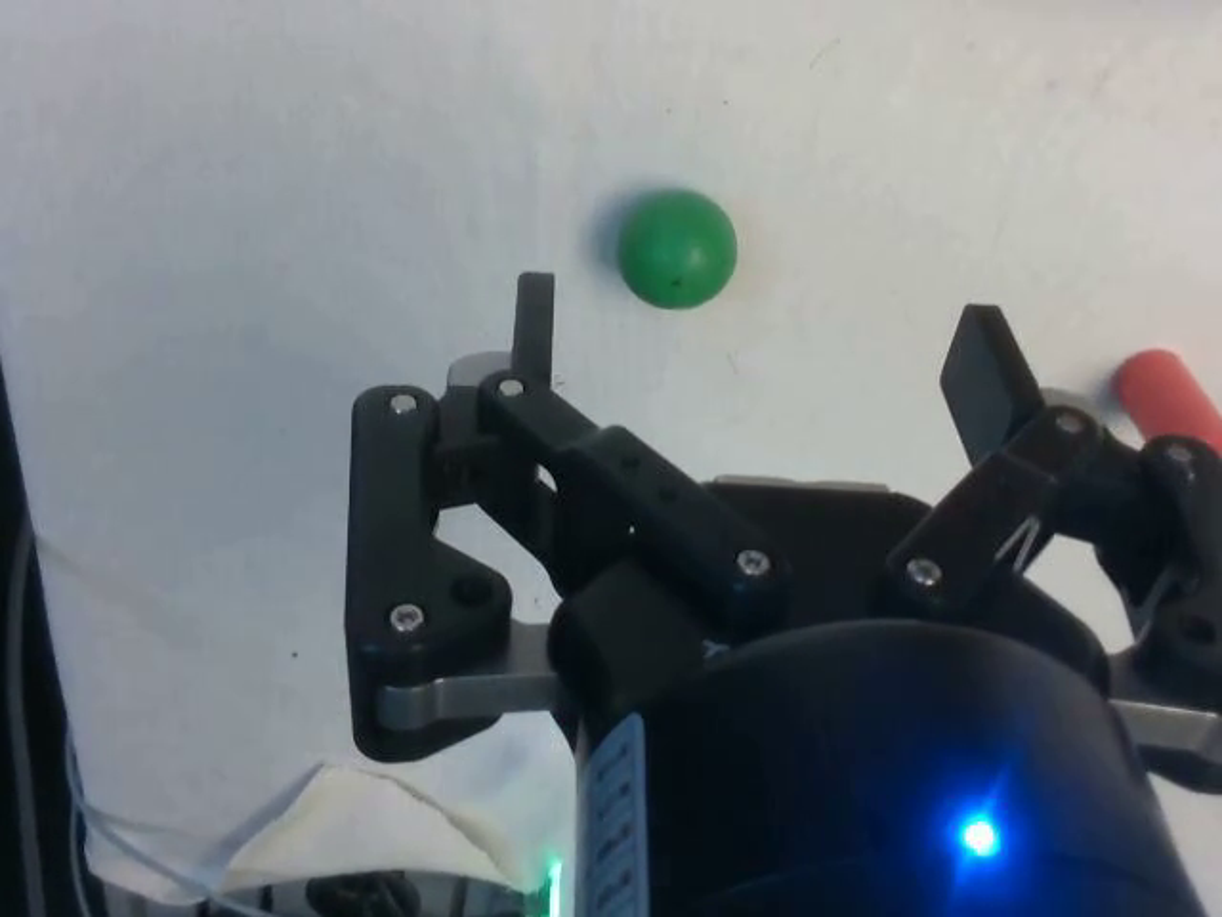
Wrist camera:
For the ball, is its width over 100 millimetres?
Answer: no
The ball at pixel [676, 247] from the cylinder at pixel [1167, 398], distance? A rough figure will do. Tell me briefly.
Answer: Roughly 207 millimetres.
